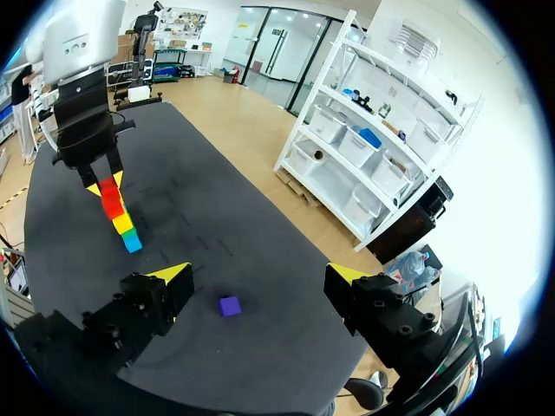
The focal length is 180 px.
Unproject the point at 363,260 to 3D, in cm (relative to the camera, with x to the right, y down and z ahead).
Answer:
(88.4, 52.8, 142.4)

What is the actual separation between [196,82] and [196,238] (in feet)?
11.86

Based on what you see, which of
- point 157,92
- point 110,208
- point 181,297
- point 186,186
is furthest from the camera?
point 157,92

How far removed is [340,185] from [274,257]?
1.56 metres

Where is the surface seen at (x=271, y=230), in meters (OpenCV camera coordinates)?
(0.015, 0.069, 0.430)

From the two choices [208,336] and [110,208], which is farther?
[208,336]

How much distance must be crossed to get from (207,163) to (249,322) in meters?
0.42

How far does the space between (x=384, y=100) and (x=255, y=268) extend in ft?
5.58

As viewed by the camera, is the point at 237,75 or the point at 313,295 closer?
the point at 313,295

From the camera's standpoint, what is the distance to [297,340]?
274 millimetres

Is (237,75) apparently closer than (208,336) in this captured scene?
No

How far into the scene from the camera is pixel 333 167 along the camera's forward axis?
1.85 meters

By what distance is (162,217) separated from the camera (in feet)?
1.15

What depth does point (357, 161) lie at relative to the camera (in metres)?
1.22

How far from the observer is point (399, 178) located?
3.410 ft

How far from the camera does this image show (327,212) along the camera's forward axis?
1669 millimetres

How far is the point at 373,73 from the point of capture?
112.1 centimetres

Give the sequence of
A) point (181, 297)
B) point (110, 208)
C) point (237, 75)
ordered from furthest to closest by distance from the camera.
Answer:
point (237, 75), point (110, 208), point (181, 297)

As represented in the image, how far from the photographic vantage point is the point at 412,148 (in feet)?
2.91

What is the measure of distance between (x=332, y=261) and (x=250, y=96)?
308.8 cm

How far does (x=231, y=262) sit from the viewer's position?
34.6 centimetres

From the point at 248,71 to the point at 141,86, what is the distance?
2400mm

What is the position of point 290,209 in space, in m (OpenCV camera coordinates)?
(0.213, 0.062, 1.538)
